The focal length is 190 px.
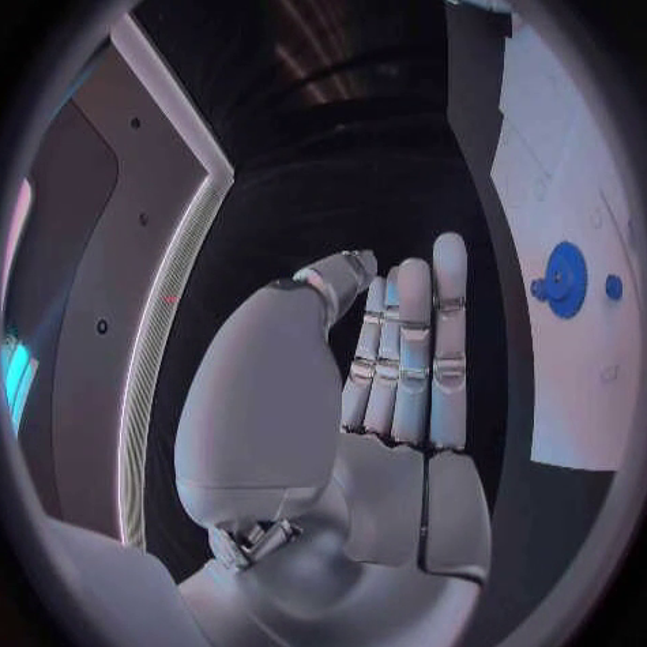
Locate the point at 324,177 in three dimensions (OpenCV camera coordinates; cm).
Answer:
(0.6, -62.3, 86.9)

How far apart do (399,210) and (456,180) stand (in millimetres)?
284

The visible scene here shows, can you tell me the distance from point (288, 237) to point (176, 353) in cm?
111.7

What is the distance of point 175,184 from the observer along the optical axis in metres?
1.132

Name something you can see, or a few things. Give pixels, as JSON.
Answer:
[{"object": "task board", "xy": [568, 217]}]

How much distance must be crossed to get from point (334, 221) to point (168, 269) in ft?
4.702

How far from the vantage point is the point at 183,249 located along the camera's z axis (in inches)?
49.73

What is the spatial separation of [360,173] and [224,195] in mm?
1303

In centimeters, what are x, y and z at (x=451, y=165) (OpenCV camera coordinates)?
(55.4, -55.1, 57.0)

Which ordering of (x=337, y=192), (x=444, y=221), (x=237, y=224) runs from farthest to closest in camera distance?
(x=237, y=224)
(x=337, y=192)
(x=444, y=221)

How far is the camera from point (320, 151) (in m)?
0.944

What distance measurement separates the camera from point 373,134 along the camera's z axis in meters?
0.793

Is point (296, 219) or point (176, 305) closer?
point (296, 219)

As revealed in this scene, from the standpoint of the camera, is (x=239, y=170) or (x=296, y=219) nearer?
(x=296, y=219)

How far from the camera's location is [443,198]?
0.562 metres

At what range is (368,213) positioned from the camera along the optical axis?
0.699m

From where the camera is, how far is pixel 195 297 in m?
1.165

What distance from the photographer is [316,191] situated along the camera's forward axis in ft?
2.841
